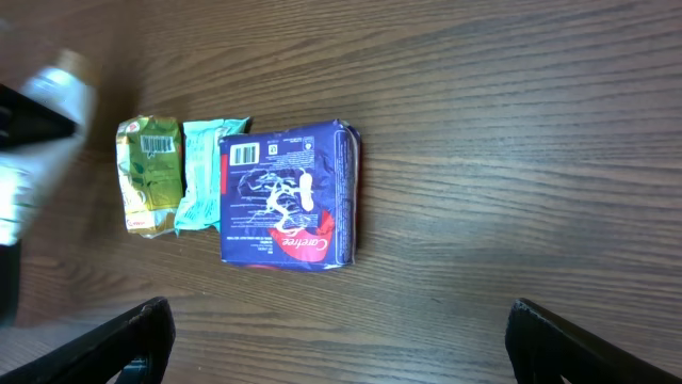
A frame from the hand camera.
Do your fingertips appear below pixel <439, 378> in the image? no
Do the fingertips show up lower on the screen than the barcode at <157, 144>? yes
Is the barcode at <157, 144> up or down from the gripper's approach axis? down
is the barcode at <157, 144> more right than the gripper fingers no
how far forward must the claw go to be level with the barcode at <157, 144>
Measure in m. 0.259
